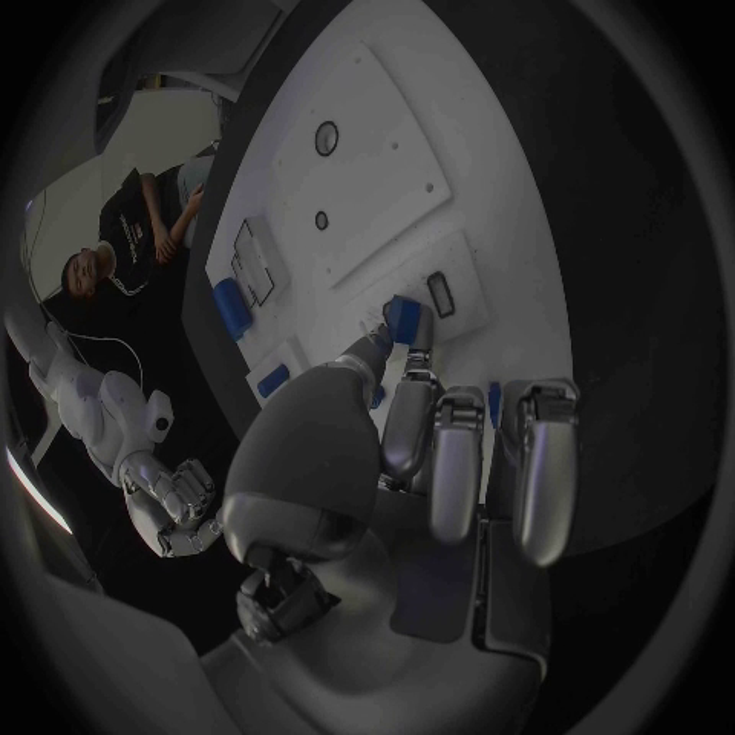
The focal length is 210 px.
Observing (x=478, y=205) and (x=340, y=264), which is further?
(x=340, y=264)

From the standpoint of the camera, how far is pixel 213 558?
666 millimetres

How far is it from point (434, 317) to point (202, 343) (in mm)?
533

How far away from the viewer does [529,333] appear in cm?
11.4

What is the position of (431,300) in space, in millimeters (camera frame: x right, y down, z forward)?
(40, -35, 132)

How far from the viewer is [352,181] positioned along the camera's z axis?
12.1cm

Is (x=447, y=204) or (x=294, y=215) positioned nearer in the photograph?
(x=447, y=204)

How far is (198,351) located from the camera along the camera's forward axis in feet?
1.492

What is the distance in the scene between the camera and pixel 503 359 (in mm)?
129

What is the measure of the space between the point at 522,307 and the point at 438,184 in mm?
81

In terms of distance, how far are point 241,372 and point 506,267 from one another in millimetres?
404

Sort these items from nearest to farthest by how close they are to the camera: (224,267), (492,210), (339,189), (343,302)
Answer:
(492,210), (339,189), (343,302), (224,267)

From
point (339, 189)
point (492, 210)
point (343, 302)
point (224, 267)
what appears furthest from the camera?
point (224, 267)

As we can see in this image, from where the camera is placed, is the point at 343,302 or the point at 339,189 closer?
the point at 339,189

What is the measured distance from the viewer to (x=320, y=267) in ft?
0.530

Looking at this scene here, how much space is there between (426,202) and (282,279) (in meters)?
0.142

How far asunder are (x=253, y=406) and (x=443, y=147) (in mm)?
424

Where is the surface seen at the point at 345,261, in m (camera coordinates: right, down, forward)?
(-0.019, -0.065, 0.149)

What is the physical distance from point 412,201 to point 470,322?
0.072 m

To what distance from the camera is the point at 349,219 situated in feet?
0.441

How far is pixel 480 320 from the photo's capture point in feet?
0.396

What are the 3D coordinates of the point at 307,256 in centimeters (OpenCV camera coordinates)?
(-5.7, -8.0, 17.2)

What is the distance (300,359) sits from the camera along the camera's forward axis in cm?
21.9
